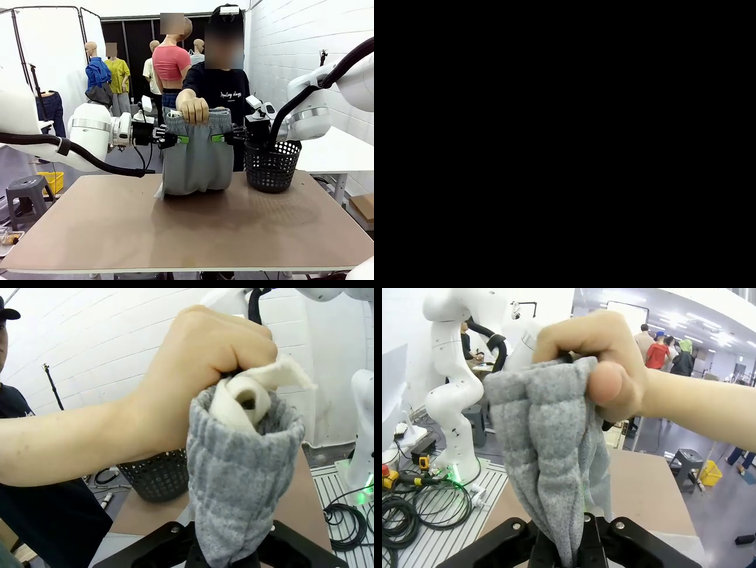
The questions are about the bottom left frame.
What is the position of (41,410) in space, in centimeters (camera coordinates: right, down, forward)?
(-183.3, -26.4, 223.6)

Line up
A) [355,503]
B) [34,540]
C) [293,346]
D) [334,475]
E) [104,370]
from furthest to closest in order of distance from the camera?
1. [104,370]
2. [293,346]
3. [334,475]
4. [355,503]
5. [34,540]

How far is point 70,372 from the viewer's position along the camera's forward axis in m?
1.904

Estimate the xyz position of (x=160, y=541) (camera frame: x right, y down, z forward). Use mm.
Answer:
(-12, 52, 89)

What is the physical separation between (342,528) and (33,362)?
2.902 m

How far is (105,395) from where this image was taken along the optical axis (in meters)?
1.956

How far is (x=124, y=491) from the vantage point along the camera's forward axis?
2.003m

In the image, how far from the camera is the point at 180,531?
0.095 m

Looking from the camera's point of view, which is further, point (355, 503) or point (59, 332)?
point (59, 332)

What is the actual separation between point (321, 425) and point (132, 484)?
1.767m

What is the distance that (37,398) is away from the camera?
7.071 feet

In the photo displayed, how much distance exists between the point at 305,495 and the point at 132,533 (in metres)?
0.480

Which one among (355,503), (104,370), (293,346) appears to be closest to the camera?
(355,503)

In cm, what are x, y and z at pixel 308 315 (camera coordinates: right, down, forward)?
(93.7, -89.1, 125.7)

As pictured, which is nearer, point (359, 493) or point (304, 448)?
point (359, 493)

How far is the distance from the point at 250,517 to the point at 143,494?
552 mm

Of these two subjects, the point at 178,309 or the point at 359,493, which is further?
the point at 178,309

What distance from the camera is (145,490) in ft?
1.828

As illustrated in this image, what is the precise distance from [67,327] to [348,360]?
2.574 meters

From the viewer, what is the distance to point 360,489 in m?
0.518

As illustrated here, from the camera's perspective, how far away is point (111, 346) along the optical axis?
67.03 inches

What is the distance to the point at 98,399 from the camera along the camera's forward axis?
1.995 metres

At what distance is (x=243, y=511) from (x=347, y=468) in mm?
810
